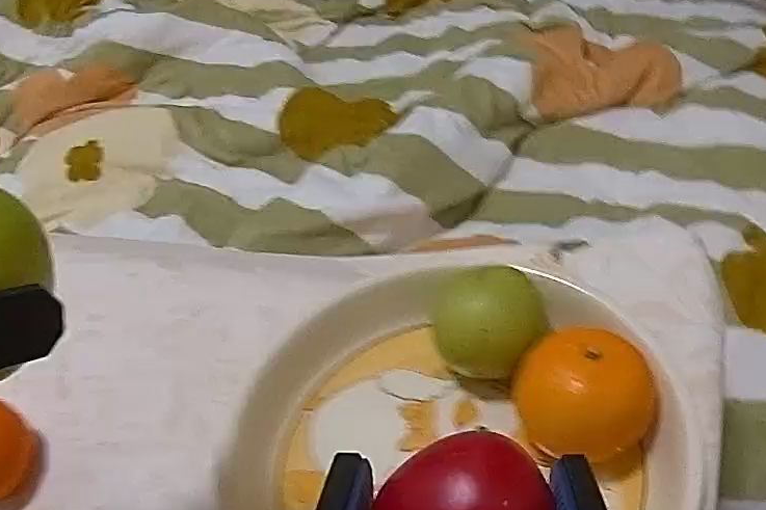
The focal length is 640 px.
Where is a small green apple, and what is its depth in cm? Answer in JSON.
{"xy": [486, 318], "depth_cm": 27.2}
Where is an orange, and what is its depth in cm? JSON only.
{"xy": [586, 394], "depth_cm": 24.2}
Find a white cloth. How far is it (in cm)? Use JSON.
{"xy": [141, 436], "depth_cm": 30.1}
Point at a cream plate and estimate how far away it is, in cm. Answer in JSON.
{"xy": [269, 394], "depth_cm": 28.3}
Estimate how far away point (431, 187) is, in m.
0.63
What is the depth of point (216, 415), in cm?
30.7
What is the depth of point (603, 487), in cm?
26.0
